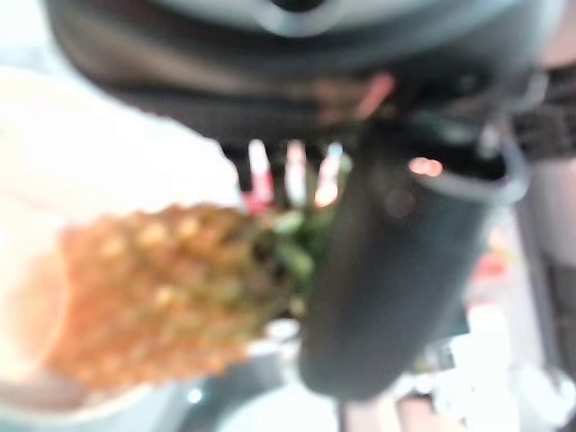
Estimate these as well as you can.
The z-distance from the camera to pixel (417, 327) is 0.064 m.
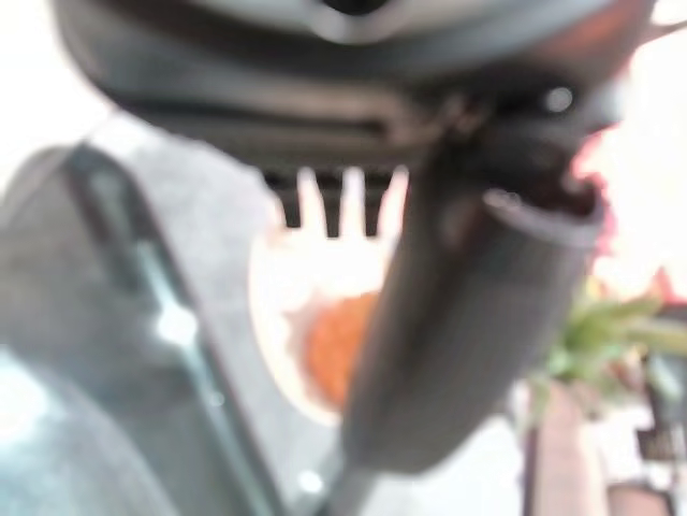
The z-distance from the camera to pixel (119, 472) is 0.123 m.
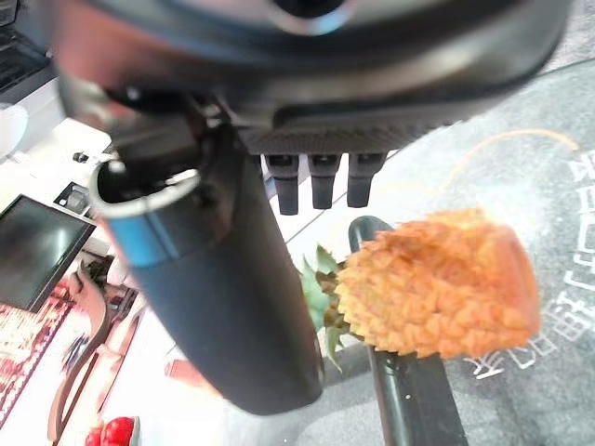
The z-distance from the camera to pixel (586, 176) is 0.167 m.
